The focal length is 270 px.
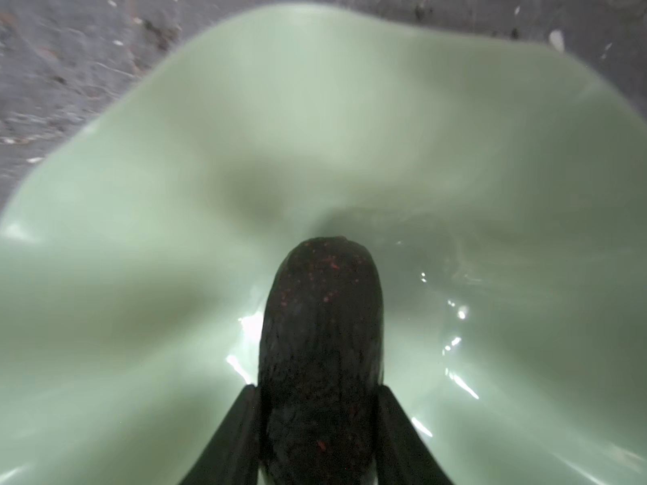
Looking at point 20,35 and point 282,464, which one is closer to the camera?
point 282,464

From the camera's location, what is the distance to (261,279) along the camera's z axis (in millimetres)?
116

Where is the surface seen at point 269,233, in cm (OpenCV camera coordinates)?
(-2.2, -0.3, 10.9)

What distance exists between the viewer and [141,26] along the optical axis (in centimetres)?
11.1

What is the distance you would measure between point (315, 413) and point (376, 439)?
0.017 m

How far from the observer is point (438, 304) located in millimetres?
123

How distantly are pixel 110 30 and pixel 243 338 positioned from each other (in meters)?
0.134

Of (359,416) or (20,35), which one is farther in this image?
(20,35)

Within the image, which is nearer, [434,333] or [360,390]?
[360,390]

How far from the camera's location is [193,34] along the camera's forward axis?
0.111 m

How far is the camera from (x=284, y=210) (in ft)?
0.342

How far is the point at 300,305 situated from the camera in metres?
0.079

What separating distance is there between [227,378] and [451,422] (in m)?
0.108

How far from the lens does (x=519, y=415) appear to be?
119 mm

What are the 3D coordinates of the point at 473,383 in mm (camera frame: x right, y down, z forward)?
(69, 61, 125)

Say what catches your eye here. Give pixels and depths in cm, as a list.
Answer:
- dark oval fruit [322,327]: 7.9 cm

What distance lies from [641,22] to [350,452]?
0.619ft

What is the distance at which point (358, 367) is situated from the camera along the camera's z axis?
0.080 m
